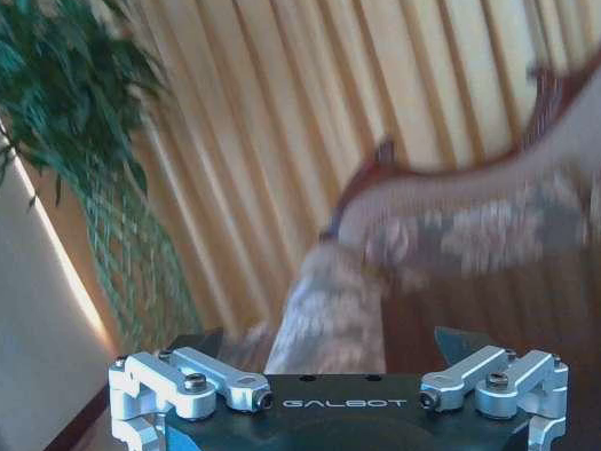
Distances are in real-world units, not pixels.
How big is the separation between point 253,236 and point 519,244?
1314mm

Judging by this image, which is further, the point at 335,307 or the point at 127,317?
the point at 127,317

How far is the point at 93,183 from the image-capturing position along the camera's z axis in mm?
1574

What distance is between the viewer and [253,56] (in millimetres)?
2091

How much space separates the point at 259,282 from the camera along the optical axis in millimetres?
2346

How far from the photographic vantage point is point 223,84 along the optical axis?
2135 mm

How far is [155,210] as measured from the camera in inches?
89.45

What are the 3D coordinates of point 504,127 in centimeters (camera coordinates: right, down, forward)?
(91.8, -44.1, 201.2)

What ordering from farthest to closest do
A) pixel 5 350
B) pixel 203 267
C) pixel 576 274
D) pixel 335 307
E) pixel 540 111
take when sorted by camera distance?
pixel 203 267
pixel 5 350
pixel 540 111
pixel 576 274
pixel 335 307

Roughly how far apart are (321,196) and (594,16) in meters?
1.429

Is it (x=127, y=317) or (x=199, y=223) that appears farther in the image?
(x=199, y=223)

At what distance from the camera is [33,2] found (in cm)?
137.5

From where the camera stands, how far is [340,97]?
2082 mm

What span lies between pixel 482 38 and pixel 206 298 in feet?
5.904

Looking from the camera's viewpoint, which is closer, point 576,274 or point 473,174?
point 576,274

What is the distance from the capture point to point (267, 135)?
2178mm

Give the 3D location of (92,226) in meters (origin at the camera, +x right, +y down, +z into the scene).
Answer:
(-0.737, 0.002, 1.601)

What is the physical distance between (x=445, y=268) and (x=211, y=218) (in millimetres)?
1305

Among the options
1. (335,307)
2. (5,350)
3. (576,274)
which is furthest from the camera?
(5,350)

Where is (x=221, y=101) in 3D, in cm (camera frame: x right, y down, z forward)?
(-37.5, -59.1, 215.5)

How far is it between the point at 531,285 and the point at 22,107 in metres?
1.655

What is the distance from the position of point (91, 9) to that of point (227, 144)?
0.803 m

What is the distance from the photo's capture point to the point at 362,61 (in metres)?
2.040
